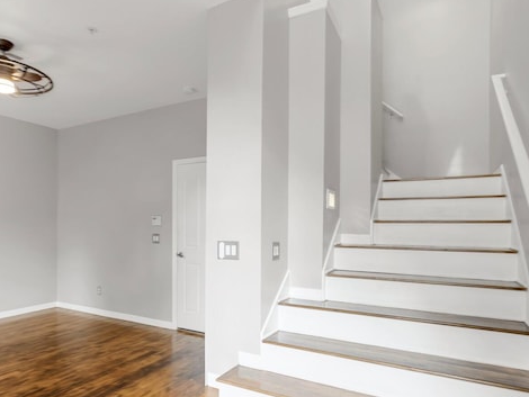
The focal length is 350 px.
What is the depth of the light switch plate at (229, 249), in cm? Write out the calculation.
Endpoints: (217, 250), (239, 250)
Actual size ≈ 15.2 cm
Apparent size = 239 - 217 = 22 px
Depth = focal length · actual size / apparent size = 350 · 15.2 / 22 = 241.8 cm
